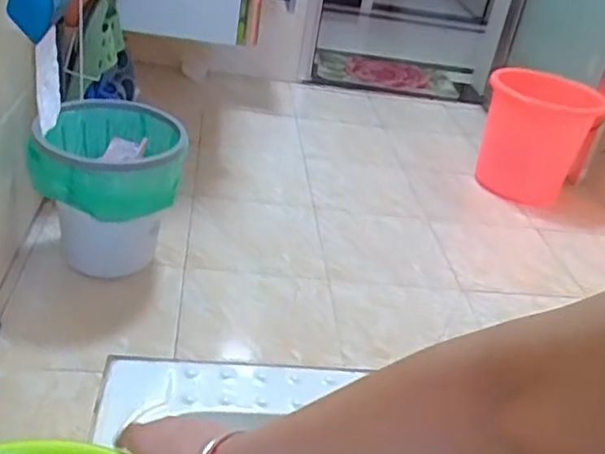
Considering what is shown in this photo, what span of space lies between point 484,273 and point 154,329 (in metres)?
0.755

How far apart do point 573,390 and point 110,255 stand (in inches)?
40.35

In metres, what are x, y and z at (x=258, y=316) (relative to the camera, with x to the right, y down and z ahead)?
(-0.083, 0.166, 1.188)

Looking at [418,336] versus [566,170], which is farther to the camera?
[566,170]

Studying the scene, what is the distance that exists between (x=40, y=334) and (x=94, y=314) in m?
0.098

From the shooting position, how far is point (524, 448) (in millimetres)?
330

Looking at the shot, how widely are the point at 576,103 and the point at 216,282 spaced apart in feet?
3.603

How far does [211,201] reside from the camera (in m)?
1.466

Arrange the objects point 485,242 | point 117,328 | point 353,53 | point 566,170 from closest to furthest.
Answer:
point 117,328
point 485,242
point 566,170
point 353,53

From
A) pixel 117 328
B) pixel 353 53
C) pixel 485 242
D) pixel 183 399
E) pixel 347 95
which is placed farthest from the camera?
pixel 353 53

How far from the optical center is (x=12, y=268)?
1.205 meters

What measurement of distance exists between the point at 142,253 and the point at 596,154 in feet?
4.449

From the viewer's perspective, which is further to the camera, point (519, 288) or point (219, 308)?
point (519, 288)

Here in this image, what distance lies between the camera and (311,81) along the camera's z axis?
225.2 cm

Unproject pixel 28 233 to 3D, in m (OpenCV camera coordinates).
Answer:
(-0.552, 0.012, 1.282)

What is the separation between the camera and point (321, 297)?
1.267 metres

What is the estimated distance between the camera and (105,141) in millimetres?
1230

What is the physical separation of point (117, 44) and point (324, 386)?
0.793 meters

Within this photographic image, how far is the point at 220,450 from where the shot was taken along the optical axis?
0.446 m

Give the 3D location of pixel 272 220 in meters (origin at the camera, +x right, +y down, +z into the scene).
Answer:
(-0.069, -0.016, 1.478)

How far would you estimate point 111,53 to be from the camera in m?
1.266

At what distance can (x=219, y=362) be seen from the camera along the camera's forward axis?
3.559 feet

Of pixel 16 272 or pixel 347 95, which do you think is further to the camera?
pixel 347 95
